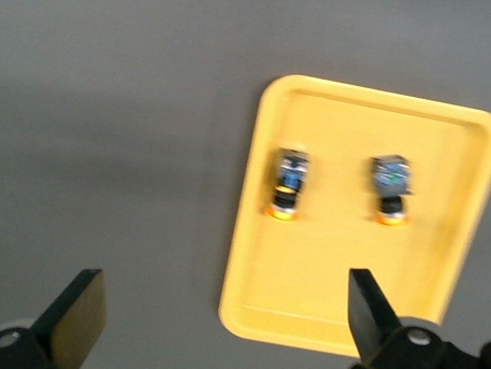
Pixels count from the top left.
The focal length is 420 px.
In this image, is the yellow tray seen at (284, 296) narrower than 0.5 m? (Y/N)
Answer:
Y
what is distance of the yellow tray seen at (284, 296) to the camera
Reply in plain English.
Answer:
The estimated depth of the yellow tray seen at (284, 296) from the camera is 530 mm.
